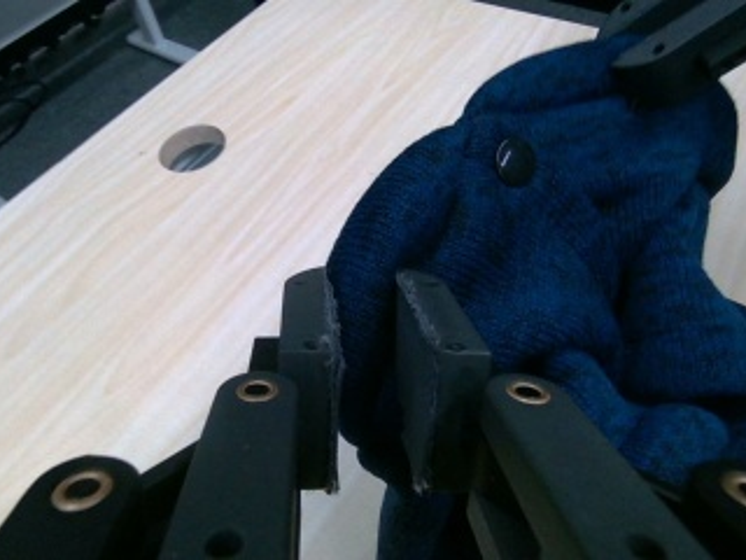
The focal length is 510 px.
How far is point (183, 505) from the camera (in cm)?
5.1
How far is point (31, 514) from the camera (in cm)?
5.3
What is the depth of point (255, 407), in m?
0.068
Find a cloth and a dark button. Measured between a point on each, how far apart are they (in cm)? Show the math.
Cloth: pixel (562, 253), depth ≈ 11.0 cm
Dark button: pixel (514, 155), depth ≈ 11.3 cm
Gap in the image plane ≈ 2.4 cm
Depth gap = 11.3 - 11.0 = 0.3 cm
Total distance = sqrt(gap in the image plane^2 + depth gap^2) = sqrt(2.4^2 + 0.3^2) = 2.4 cm
